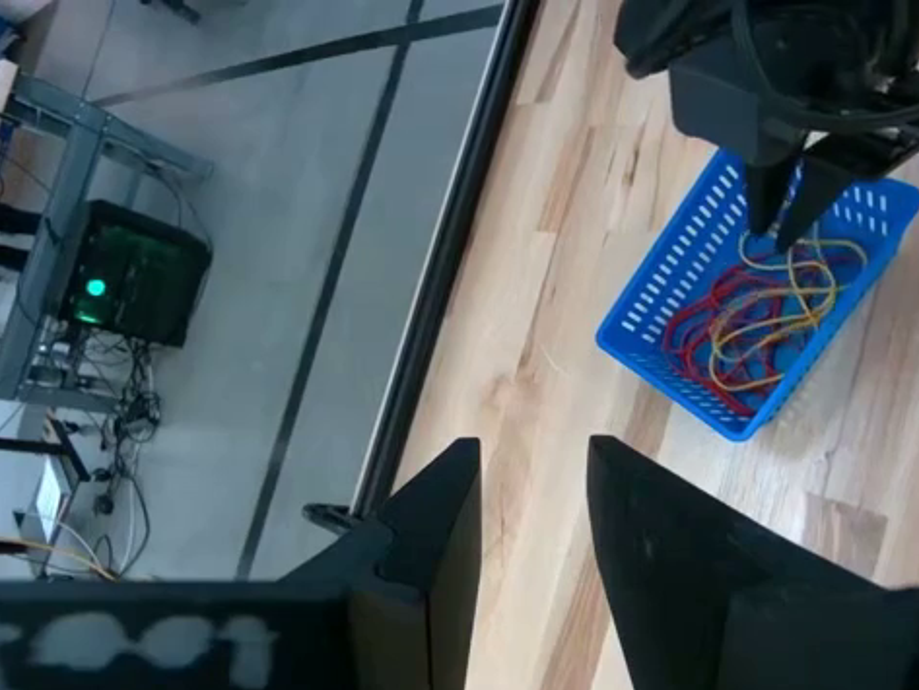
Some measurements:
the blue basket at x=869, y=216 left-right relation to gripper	right
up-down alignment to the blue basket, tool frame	10 millimeters up
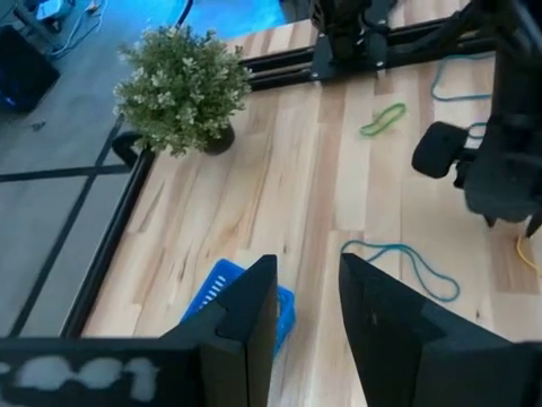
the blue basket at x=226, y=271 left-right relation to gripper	left
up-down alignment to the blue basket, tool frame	173 millimeters down
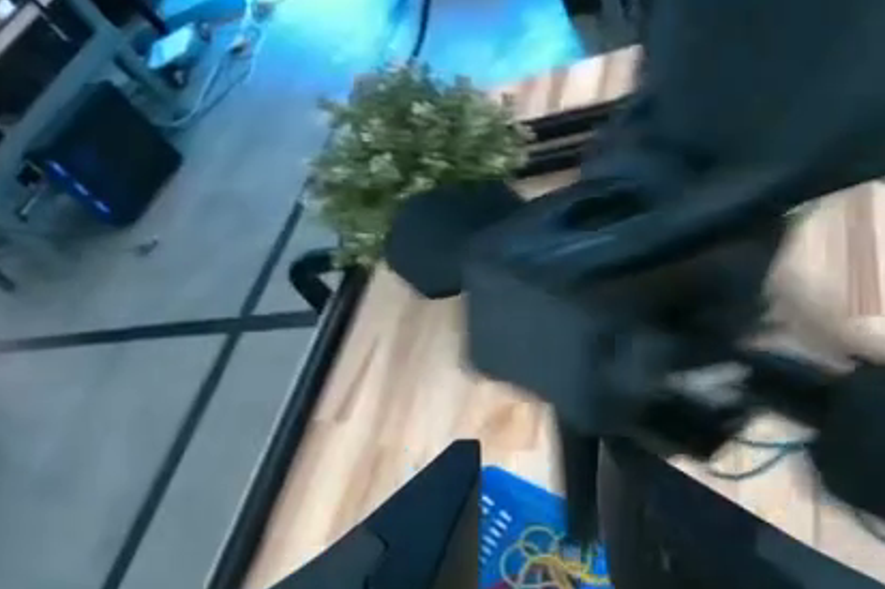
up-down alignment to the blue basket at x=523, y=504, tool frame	210 millimeters down
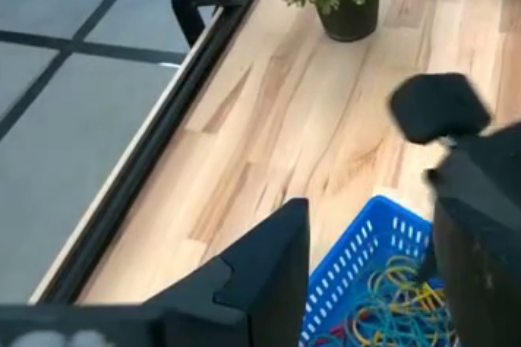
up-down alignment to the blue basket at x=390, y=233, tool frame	147 millimeters down
